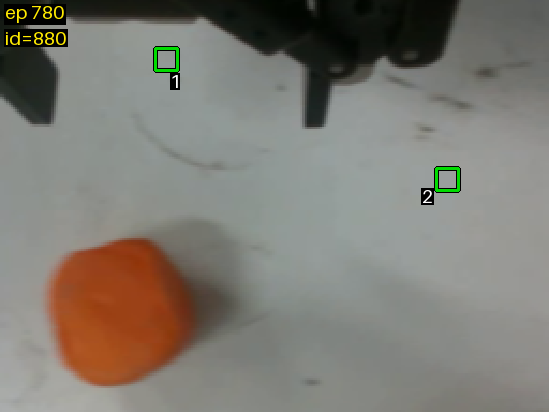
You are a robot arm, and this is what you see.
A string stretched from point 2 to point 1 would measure 16.7cm.
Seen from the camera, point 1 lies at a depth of 31.5cm.
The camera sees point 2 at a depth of 29.7cm.
